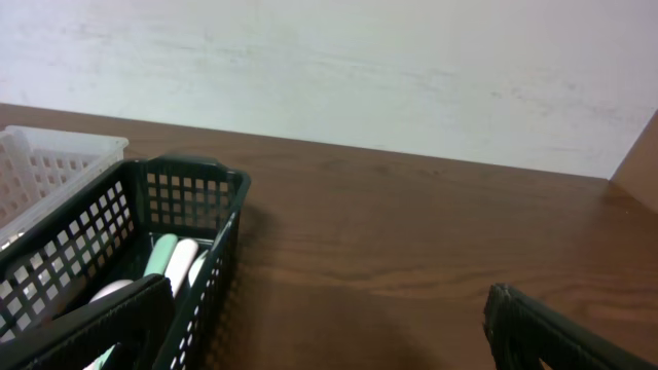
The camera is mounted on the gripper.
How far across, left or right, is the dark basket @ 160,195 from the jaws? -> Left 16.7 centimetres
Give me the side offset to the white basket @ 51,158, measured from the fingertips. -> Left 28.4 centimetres
In the direction the fingers point, how far is the dark basket @ 160,195 ahead of the jaws? -> 22.4 centimetres
Quick check: fingertips to the white basket @ 51,158, along the approach axis, how far? -> 24.6 centimetres
